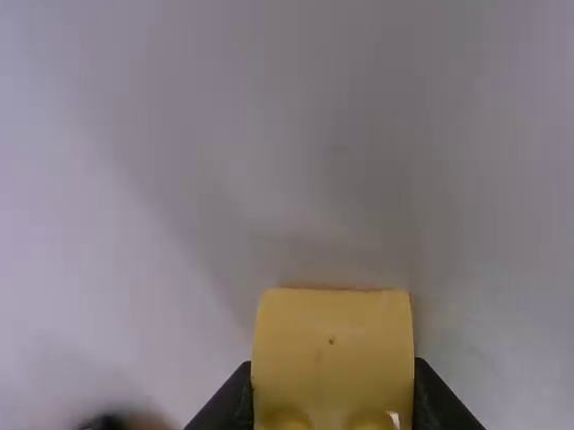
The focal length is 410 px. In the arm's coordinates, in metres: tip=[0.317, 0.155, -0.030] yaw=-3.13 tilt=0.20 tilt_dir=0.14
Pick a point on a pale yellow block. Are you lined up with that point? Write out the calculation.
Pale yellow block: at (334, 359)
Where the gripper would land: (335, 383)
Offset right in the image ≈ 0.001 m
Offset up in the image ≈ 0.016 m
Image right, in the arm's axes = (cos(yaw), sin(yaw)) = (cos(-3.13), sin(-3.13)) = (-1.000, -0.012)
Image up, in the arm's axes = (-sin(yaw), cos(yaw)) = (0.012, -1.000)
Move = offset right × image right + offset up × image up = 0.001 × (-1.000, -0.012) + 0.016 × (0.012, -1.000) = (-0.001, -0.016) m
New position = tip + move = (0.317, 0.155) + (-0.001, -0.016) = (0.316, 0.139) m
Distance to move = √((-0.001)² + (-0.016)²) = 0.016 m
Lined up (within 0.02 m)? 0.016 < 0.02, so yes
